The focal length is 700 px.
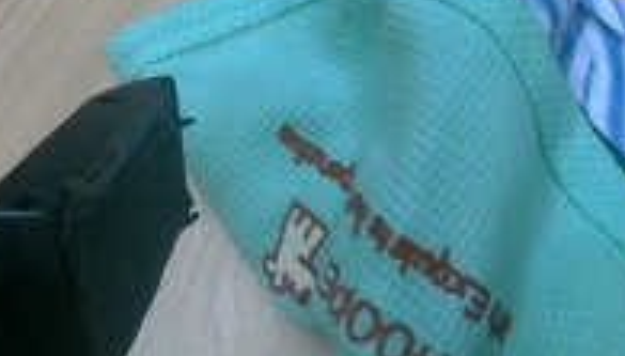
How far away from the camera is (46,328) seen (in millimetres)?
76

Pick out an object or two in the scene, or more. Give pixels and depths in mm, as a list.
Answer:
- crumpled mint-green cloth [450, 229]: 147 mm

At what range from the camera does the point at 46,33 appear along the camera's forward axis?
252 millimetres

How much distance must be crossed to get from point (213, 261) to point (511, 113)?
0.314 feet

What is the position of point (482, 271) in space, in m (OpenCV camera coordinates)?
(0.037, 0.020, 0.148)

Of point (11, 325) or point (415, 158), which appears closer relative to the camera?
point (11, 325)

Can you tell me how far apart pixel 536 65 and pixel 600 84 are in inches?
1.12

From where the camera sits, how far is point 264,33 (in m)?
0.203

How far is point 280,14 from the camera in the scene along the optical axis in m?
0.203

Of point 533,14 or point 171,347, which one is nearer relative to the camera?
point 533,14

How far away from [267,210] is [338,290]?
0.038 metres

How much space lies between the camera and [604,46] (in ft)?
0.587

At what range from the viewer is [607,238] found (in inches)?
6.41

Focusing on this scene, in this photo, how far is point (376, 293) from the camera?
0.150m

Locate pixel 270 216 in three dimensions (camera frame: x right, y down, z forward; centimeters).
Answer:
(-1.1, 1.0, 18.8)

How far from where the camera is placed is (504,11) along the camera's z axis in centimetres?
15.7

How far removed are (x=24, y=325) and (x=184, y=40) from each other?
0.141 metres

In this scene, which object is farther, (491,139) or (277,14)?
(277,14)
